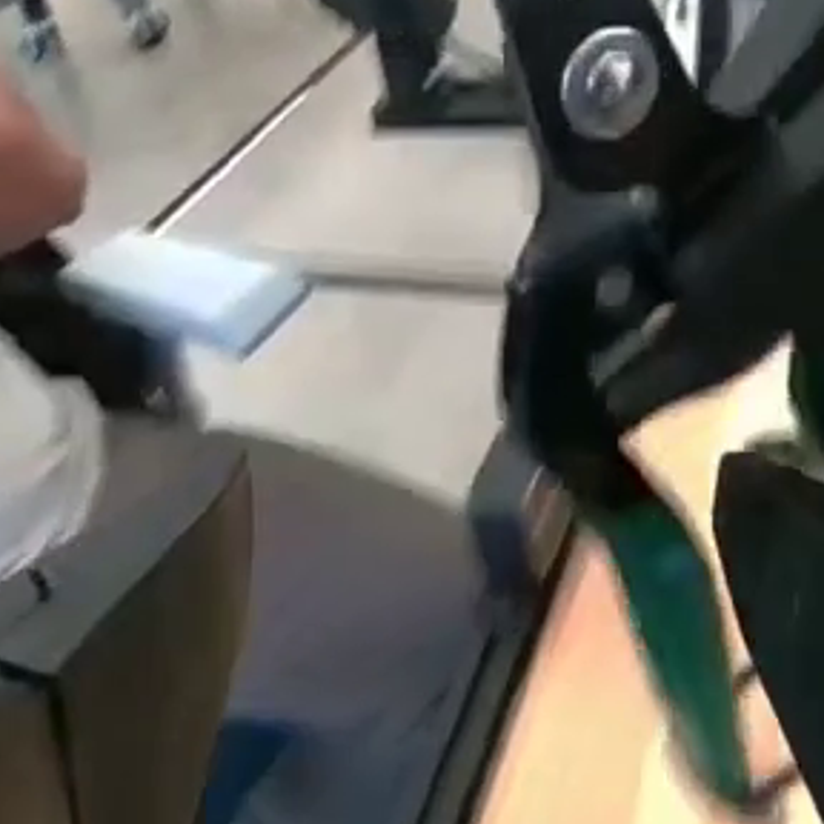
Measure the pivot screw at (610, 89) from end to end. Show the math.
Physical size ≈ 1.0 cm
Edge pixels: (610, 27), (610, 141)
Apparent size = 141 − 27 = 114 px
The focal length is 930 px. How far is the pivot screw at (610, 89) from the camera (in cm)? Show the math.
Depth = focal length × physical size ÷ apparent size = 930 × 1.0 ÷ 114 = 8.2 cm
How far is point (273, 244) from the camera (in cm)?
247.0
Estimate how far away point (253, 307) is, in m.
0.76
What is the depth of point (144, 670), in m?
0.07
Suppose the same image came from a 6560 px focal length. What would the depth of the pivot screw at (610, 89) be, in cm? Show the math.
Depth = focal length × physical size ÷ apparent size = 6560 × 1.0 ÷ 114 = 57.5 cm
